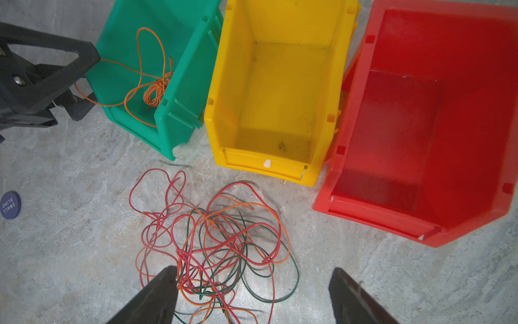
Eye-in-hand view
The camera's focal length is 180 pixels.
Q: If I flick the red bin at <423, 169> sideways toward whichever left-or-right border of the image is closest, does it go right or left?
A: right
Q: Suppose the right side of the image were blacked out. Would the red bin at <423, 169> be hidden?
A: yes
